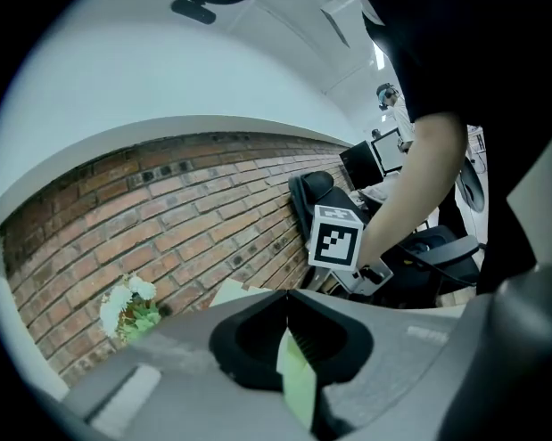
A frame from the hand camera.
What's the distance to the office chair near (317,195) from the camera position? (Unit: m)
0.626m from the camera.

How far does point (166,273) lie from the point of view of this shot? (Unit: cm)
The depth is 33.0cm.

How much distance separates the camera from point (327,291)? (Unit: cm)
19.3cm from the camera.

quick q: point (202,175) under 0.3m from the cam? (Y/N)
N

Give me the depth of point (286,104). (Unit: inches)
Its depth is about 31.5in.

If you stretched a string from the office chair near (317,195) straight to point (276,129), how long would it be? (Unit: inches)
roughly 19.1in

